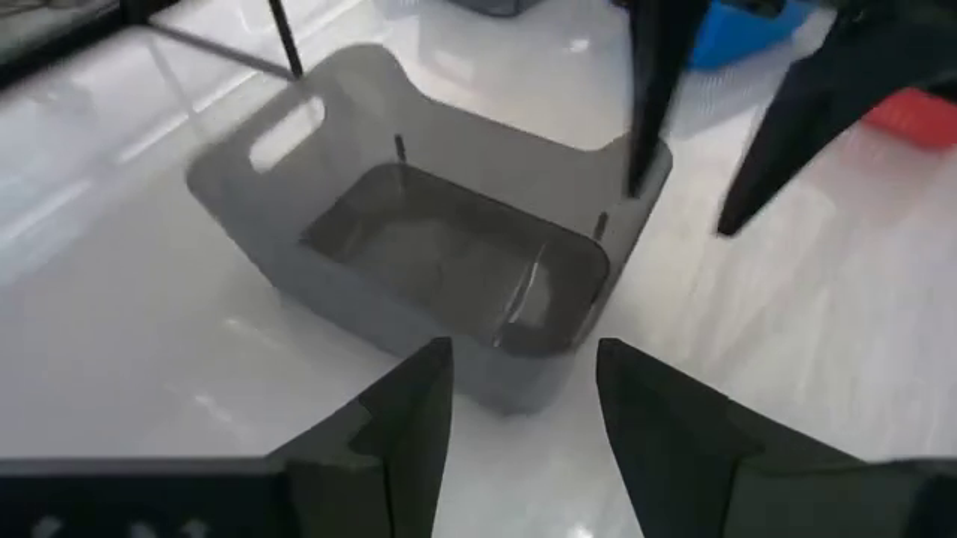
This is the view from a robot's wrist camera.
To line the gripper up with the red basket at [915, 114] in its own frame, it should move 30.2 cm right and 4.5 cm up.
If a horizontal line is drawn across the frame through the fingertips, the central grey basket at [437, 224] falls above it.
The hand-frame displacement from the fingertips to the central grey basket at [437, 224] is 4.0 cm left, 2.1 cm down and 20.5 cm forward.
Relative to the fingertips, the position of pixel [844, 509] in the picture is lower.
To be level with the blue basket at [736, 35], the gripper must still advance 34.0 cm.
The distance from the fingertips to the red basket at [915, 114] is 40.8 cm.
